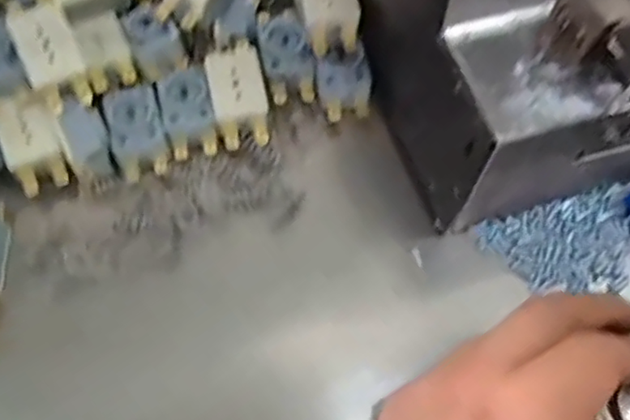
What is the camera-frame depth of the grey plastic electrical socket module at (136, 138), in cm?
30.7
